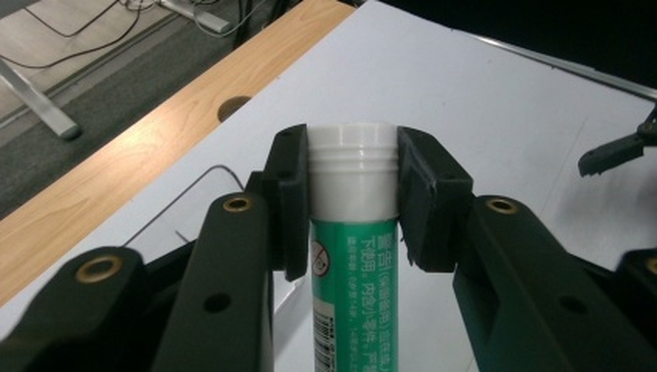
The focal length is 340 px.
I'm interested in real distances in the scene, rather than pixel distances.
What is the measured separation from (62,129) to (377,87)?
131.4 cm

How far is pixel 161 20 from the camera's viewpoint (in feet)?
5.385

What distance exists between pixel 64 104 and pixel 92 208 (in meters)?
1.347

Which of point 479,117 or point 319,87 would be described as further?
point 319,87

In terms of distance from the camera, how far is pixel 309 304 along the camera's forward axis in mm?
250

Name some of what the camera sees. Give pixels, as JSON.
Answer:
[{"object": "green tube", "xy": [352, 279]}, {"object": "white ribbed cap", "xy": [352, 175]}]

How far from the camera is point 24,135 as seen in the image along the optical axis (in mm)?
1246

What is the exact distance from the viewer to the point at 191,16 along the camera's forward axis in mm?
1605

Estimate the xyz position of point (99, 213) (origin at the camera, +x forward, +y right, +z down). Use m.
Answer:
(0.321, -0.220, 0.026)

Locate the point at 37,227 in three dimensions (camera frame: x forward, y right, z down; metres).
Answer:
(0.313, -0.273, 0.038)

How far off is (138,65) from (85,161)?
1.337 metres

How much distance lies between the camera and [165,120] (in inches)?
15.08

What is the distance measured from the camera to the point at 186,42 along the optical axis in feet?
5.063

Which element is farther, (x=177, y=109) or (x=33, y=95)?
(x=33, y=95)

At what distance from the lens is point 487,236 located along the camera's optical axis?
6.7 centimetres

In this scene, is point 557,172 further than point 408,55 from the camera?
No

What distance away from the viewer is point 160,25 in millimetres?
1620

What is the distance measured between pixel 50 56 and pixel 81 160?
69.0 cm
